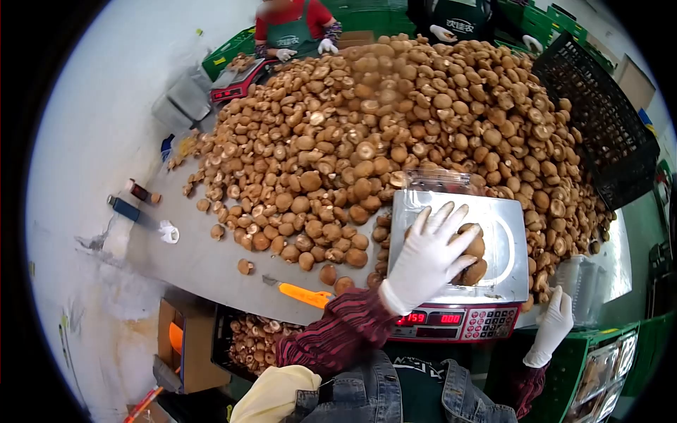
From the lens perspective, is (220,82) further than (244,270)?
Yes

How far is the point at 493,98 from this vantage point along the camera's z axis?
408 mm

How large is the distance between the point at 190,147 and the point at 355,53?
840 mm

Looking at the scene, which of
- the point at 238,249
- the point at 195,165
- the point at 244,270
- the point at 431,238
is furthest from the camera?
the point at 195,165

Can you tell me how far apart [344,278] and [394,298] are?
0.216 metres

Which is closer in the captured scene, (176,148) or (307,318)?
(307,318)

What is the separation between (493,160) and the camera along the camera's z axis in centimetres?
42.7

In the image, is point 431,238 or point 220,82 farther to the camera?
point 220,82

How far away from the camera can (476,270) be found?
0.315 meters

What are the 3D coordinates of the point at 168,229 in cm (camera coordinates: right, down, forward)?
(-75.1, 2.6, 61.5)

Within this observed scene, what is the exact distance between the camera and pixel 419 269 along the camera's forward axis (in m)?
0.254

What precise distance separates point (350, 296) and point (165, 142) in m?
1.362

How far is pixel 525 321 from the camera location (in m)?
0.373

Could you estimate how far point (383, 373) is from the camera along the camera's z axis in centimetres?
24.7

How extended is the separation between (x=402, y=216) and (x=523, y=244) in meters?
0.277

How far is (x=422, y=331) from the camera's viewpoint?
1.255ft

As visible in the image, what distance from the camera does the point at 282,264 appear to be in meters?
0.520

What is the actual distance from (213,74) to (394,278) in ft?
6.094

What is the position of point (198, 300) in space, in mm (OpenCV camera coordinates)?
(-1120, 545, 1144)

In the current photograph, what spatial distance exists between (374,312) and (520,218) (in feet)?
1.204

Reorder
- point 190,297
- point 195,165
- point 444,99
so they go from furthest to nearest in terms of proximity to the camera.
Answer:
point 190,297, point 195,165, point 444,99

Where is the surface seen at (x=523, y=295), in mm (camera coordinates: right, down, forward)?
(325, 143, 315)

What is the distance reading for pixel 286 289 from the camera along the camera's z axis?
470mm
